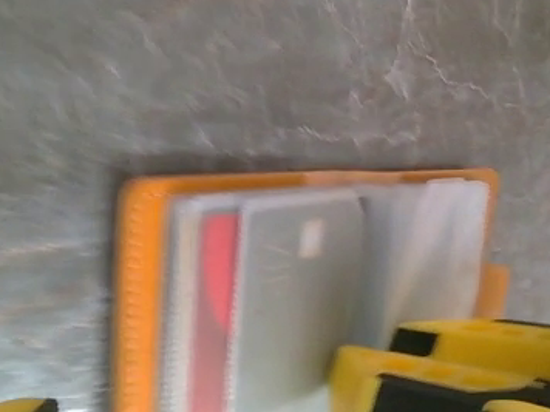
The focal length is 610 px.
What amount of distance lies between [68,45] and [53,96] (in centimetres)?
1.2

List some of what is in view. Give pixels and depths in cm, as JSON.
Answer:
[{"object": "red card", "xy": [212, 349], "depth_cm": 16.0}]

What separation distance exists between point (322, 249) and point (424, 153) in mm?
65

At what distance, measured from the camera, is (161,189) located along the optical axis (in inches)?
5.65

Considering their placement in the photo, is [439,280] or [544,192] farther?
[544,192]

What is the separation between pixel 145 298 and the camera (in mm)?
147

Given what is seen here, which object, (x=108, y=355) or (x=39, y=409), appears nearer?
(x=39, y=409)

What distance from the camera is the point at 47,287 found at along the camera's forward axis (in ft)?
0.46

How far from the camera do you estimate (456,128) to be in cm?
23.1

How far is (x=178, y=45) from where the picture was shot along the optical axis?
5.88 inches

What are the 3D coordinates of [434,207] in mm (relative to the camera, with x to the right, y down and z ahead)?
(55, 1, 211)

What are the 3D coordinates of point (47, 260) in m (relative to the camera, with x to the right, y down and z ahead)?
(-0.052, 0.012, 0.138)

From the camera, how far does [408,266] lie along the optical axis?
209mm

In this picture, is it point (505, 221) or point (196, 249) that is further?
point (505, 221)

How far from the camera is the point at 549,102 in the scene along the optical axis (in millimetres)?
273

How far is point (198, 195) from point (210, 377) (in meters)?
0.05

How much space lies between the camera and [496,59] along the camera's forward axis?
24.0 centimetres

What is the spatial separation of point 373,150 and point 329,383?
0.08 metres
